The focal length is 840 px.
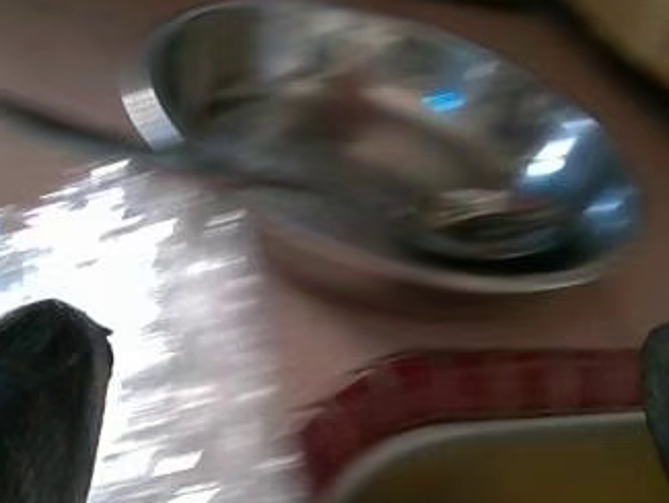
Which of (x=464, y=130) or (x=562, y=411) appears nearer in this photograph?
(x=562, y=411)

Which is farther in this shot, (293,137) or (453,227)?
(293,137)

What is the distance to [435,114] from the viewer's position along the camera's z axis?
33.0cm

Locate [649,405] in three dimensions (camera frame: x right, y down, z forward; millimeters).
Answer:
(37, 18, 94)

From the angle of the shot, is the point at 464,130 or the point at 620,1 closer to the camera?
the point at 464,130

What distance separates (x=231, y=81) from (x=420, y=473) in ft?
0.501

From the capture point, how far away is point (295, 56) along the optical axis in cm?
31.3

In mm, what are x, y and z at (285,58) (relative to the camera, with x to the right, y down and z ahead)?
(-18, -71, 311)

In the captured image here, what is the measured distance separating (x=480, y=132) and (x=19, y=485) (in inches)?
10.90

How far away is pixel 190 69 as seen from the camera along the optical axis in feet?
0.896

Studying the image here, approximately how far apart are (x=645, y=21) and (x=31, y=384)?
39.1 centimetres

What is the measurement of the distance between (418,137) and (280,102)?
0.057 meters

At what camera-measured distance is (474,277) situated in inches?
8.62

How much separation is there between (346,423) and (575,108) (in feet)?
0.542

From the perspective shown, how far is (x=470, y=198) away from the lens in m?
0.286

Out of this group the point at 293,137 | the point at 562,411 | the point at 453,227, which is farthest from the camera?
the point at 293,137

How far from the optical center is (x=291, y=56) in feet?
1.023

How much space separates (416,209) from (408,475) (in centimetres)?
9.7

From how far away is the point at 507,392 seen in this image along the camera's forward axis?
23.0cm

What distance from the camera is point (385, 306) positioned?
0.237 meters

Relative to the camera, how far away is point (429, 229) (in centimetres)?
26.4

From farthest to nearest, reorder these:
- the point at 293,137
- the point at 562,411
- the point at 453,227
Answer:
the point at 293,137
the point at 453,227
the point at 562,411

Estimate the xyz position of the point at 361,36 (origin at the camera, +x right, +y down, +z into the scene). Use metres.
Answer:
(0.010, -0.082, 0.322)
